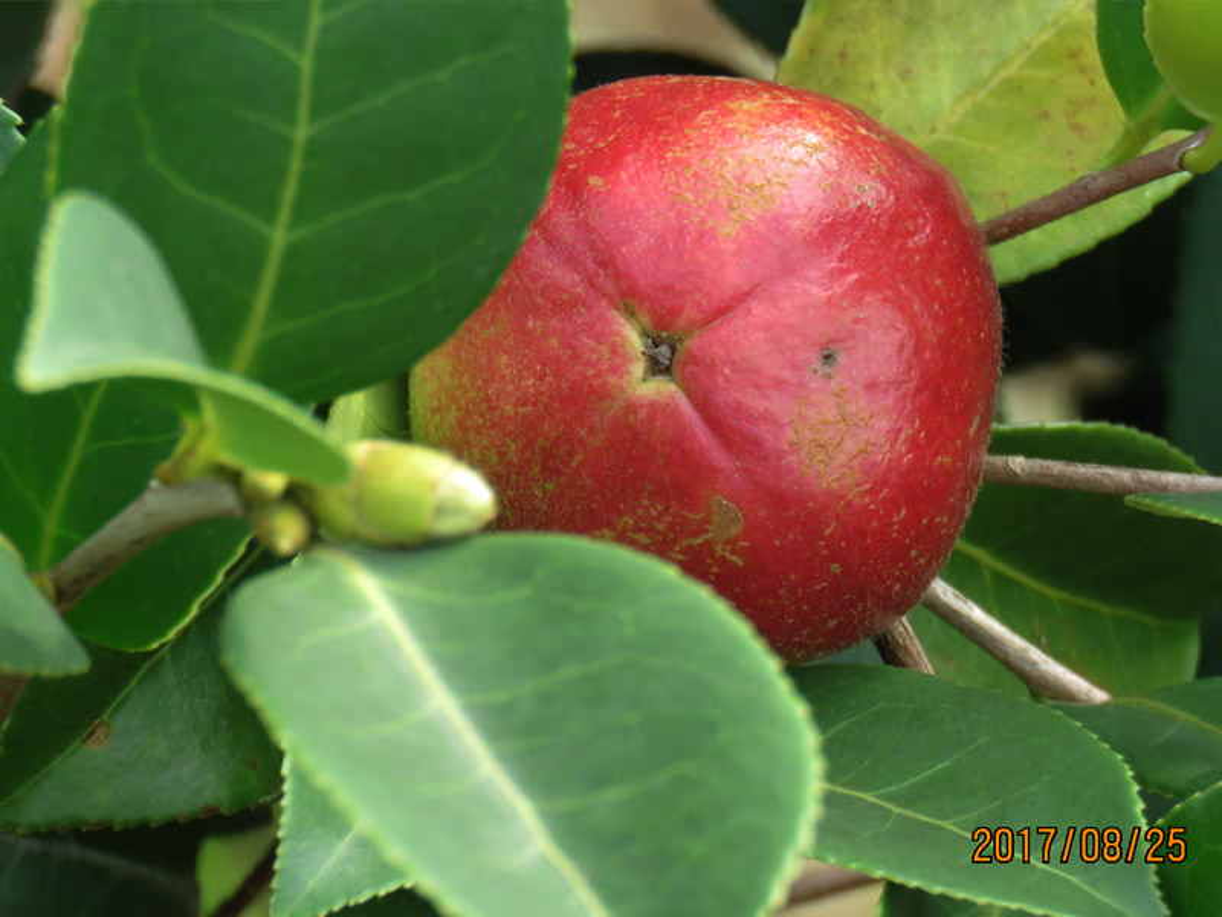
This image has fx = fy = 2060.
Query: what is distance of the red fruit at (737,352) to the camera
Use cm.
Result: roughly 20.4cm
Query: what is distance of the surface at (575,387) to the camera
Use cm.
Result: roughly 20.8cm
Query: what is distance of the flower bud at (402,497) to the camera
Use cm.
Result: roughly 16.8cm
Query: what is distance of the green leaf at (151,341) to the camera
Use cm.
Result: roughly 15.7cm
Query: what is distance of the surface at (135,619) to the camera
Use cm.
Result: roughly 20.9cm
